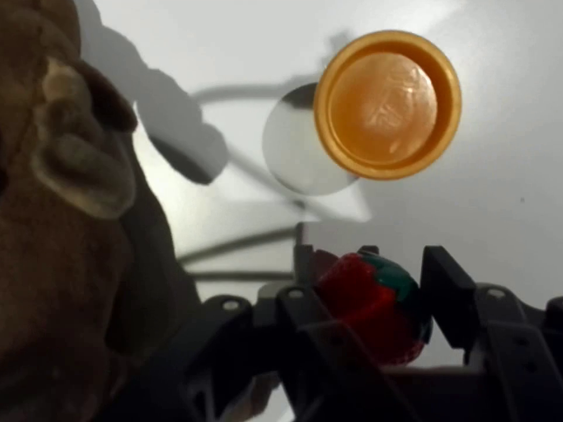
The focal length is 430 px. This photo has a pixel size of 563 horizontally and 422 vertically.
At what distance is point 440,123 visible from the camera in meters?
0.15

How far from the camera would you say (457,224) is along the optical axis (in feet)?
0.69

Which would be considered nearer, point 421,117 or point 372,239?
point 421,117

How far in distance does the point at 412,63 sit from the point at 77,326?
0.15 m

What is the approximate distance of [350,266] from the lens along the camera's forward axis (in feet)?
0.49

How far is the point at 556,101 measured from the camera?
201mm

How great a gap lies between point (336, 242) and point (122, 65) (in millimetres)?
130

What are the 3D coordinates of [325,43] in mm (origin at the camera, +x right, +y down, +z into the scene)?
(20, -77, 198)

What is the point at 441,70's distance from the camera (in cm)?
14.6

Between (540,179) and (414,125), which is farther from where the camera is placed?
(540,179)

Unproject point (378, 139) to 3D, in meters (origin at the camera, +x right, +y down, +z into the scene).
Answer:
(0.035, -0.026, 0.155)

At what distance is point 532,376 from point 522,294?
151mm

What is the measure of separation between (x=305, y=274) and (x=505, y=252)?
12.5 centimetres

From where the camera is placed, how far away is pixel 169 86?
0.20 meters

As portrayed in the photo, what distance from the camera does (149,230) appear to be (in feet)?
0.69

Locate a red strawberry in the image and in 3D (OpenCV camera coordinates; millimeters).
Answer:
(360, 299), at (27, 30, 145)

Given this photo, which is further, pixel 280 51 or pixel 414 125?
pixel 280 51

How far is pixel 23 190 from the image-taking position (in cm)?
15.1
